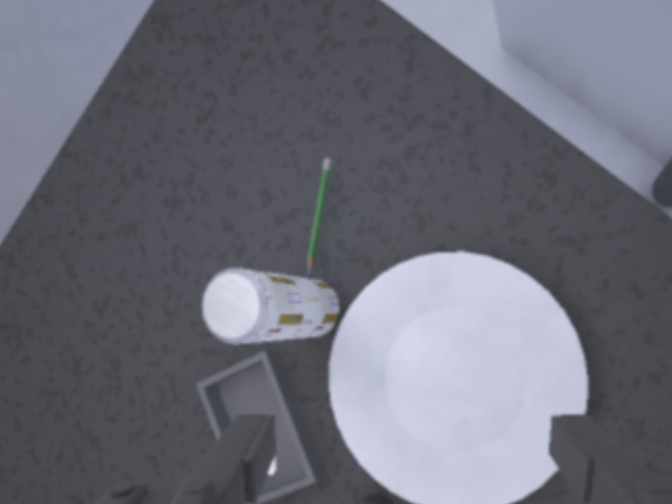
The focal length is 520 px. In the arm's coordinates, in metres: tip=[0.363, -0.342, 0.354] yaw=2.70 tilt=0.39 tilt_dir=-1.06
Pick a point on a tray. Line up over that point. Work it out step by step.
Tray: pixel (260, 398)
Spot straight below the gripper: (503, 356)
Gap right in the picture ≈ -0.232 m
Gap up in the picture ≈ -0.047 m
Picture right, in the arm's axes = (cos(yaw), sin(yaw)) = (cos(2.70), sin(2.70)) = (-0.904, 0.427)
Picture up, in the arm's axes = (-sin(yaw), cos(yaw)) = (-0.427, -0.904)
Move = gap right · picture right + gap up · picture up = -0.232 · (-0.904, 0.427) + (-0.047) · (-0.427, -0.904) = (0.230, -0.057) m
New position = tip + move = (0.363, -0.342) + (0.230, -0.057) = (0.593, -0.399) m
Distance to move = √(0.230² + (-0.057)²) = 0.237 m
Lined up before moving (within 0.02 m)? 0.237 ≥ 0.02, so no
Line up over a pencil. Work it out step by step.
Pencil: pixel (319, 212)
Spot straight below the gripper: (503, 356)
Gap right in the picture ≈ -0.168 m
Gap up in the picture ≈ 0.129 m
Picture right, in the arm's axes = (cos(yaw), sin(yaw)) = (cos(2.70), sin(2.70)) = (-0.904, 0.427)
Picture up, in the arm's axes = (-sin(yaw), cos(yaw)) = (-0.427, -0.904)
Move = gap right · picture right + gap up · picture up = -0.168 · (-0.904, 0.427) + 0.129 · (-0.427, -0.904) = (0.097, -0.188) m
New position = tip + move = (0.363, -0.342) + (0.097, -0.188) = (0.460, -0.530) m
Distance to move = √(0.097² + (-0.188)²) = 0.212 m
Lined up before moving (within 0.02 m)? 0.212 ≥ 0.02, so no
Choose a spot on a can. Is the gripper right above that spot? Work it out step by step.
Can: pixel (266, 306)
Spot straight below the gripper: (503, 356)
Gap right in the picture ≈ -0.149 m
Gap up in the picture ≈ 0.040 m
Picture right, in the arm's axes = (cos(yaw), sin(yaw)) = (cos(2.70), sin(2.70)) = (-0.904, 0.427)
Picture up, in the arm's axes = (-sin(yaw), cos(yaw)) = (-0.427, -0.904)
Move = gap right · picture right + gap up · picture up = -0.149 · (-0.904, 0.427) + 0.040 · (-0.427, -0.904) = (0.118, -0.100) m
New position = tip + move = (0.363, -0.342) + (0.118, -0.100) = (0.481, -0.442) m
Distance to move = √(0.118² + (-0.100)²) = 0.155 m
Lined up (within 0.02 m)? 0.155 ≥ 0.02, so no
